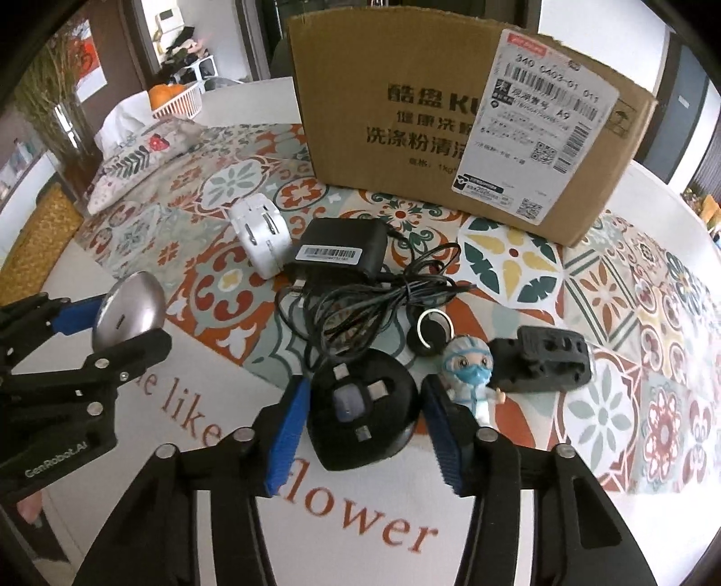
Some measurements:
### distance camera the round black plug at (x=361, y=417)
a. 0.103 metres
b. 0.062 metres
a. 0.103 metres

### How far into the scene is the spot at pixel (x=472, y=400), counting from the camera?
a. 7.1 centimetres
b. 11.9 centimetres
b. 11.9 centimetres

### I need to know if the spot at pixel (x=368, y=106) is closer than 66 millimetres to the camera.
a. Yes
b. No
b. No

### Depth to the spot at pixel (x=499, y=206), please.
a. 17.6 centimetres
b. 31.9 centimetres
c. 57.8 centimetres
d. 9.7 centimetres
a. 17.6 centimetres

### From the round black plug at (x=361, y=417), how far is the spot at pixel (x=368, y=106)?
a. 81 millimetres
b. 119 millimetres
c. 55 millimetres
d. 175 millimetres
d. 175 millimetres

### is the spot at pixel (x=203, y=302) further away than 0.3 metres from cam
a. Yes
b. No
b. No

